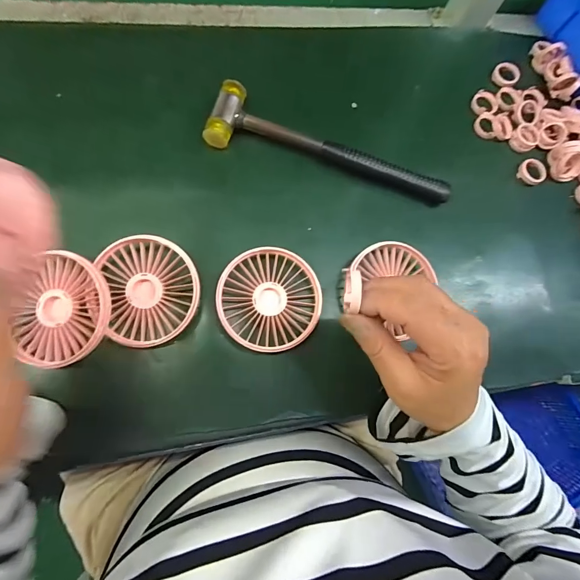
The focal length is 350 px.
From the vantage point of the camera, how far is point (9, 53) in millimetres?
313

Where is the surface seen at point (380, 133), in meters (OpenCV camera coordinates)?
(0.093, -0.162, 0.365)

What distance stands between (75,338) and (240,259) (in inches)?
5.65

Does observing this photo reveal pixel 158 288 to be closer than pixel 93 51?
Yes

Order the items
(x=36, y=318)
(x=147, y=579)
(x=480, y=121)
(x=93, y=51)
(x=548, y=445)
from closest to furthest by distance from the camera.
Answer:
1. (x=147, y=579)
2. (x=36, y=318)
3. (x=93, y=51)
4. (x=480, y=121)
5. (x=548, y=445)

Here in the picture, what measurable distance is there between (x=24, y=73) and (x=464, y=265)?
1.457ft

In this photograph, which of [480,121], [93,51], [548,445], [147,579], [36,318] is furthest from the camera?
[548,445]

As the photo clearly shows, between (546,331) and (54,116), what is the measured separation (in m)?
0.499

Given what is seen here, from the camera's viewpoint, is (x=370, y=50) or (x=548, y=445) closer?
(x=370, y=50)

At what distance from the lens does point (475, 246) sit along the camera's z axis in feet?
1.167

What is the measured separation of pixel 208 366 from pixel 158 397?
1.84 inches

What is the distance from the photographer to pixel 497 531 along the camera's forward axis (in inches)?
11.25

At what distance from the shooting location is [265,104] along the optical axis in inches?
14.38

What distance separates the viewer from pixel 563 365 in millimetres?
341

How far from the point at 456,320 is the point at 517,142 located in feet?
0.950

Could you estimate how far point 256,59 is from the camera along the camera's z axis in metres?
0.370

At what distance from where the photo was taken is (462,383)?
0.205 meters

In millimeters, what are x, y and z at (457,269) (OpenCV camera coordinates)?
(167, -20, 351)

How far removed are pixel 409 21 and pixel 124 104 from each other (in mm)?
332

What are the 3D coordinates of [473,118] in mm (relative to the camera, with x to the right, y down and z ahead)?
(201, -187, 385)

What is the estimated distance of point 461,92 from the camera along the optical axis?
38.6 cm

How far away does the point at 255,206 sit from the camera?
1.111 ft

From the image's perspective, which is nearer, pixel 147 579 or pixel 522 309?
pixel 147 579
